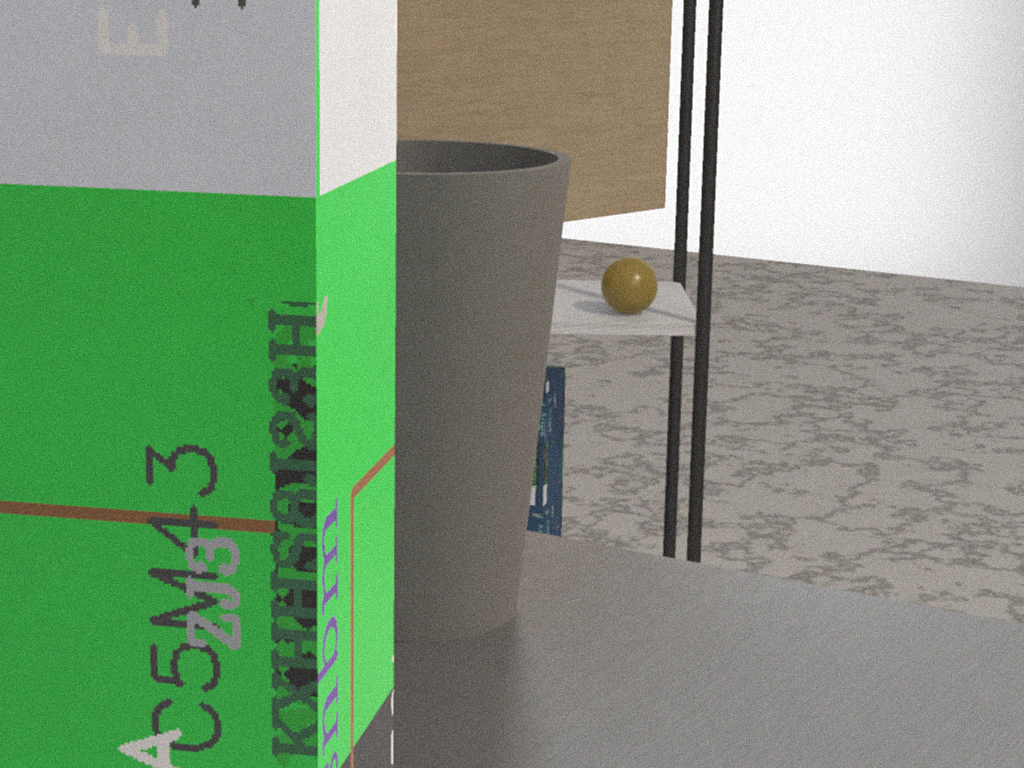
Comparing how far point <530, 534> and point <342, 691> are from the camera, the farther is point <530, 534>.
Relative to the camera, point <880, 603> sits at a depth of 51.2cm.
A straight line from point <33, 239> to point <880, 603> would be 32.8cm long.
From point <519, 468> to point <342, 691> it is 23.7cm.
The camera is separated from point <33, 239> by 22.8cm.
